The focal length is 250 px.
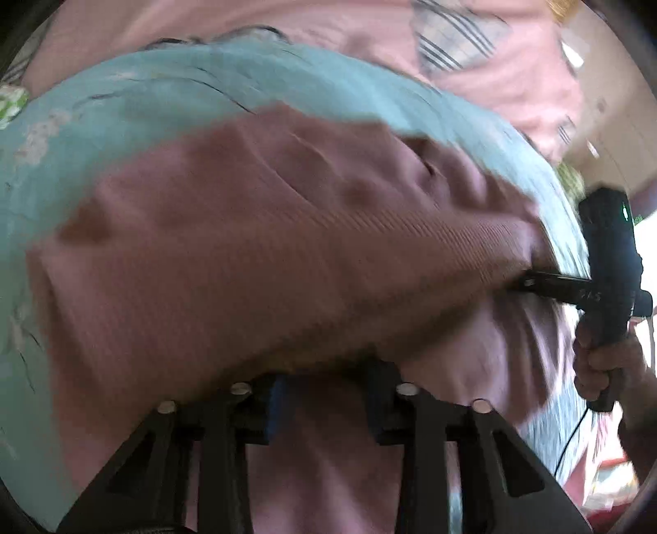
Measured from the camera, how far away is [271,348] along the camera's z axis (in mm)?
95

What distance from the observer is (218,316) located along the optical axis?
0.089 meters

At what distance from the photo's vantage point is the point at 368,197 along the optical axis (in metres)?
0.154

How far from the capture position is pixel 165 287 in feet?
0.278

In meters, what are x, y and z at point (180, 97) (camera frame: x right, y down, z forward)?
(-0.110, -0.137, 0.136)

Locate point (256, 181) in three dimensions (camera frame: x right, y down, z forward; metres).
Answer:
(-0.037, -0.052, 0.130)

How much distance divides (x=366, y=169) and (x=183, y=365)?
6.11 inches

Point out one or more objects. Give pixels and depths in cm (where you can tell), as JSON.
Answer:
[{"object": "pink ribbed knit garment", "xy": [267, 255], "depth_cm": 9.5}, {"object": "light blue flowered sheet", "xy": [123, 107]}]

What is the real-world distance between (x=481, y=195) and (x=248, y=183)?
206 mm

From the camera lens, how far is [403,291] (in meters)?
0.109

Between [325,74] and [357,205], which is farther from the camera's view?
[325,74]

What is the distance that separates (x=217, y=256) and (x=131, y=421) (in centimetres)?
8.0

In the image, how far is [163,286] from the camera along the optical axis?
84 millimetres

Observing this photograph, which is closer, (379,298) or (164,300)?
(164,300)

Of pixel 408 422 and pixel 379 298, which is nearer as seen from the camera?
pixel 408 422

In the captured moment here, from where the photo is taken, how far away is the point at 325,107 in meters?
0.175

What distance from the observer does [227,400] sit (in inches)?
2.80

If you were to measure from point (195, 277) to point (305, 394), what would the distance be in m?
0.068
